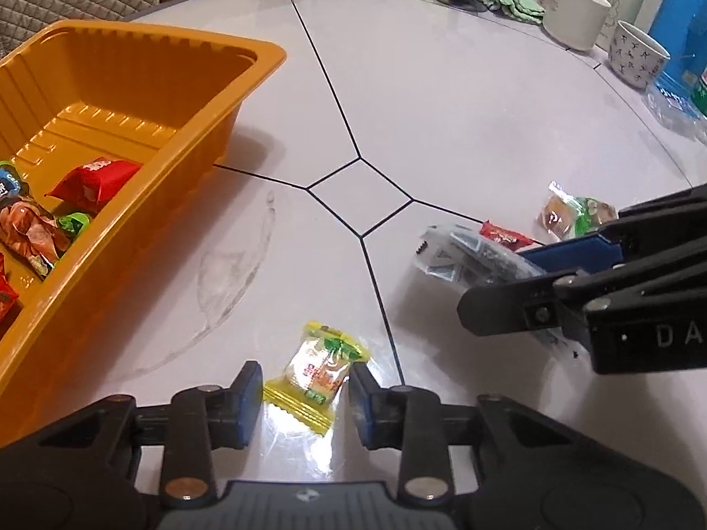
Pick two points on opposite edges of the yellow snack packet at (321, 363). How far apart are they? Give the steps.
True size ~ 4.2 cm
Opposite edges: (291, 414), (341, 332)
Size in pixels = sqrt((341 - 291)**2 + (414 - 332)**2) = 96 px
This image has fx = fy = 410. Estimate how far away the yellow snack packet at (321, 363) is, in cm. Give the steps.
Distance = focal length * true size / size in pixels = 410 * 4.2 / 96 = 17.9 cm
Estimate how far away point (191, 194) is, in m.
0.230
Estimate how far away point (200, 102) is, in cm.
23.6
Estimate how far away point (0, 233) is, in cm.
18.7
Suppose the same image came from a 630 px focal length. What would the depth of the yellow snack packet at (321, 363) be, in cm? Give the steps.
Distance = focal length * true size / size in pixels = 630 * 4.2 / 96 = 27.6 cm
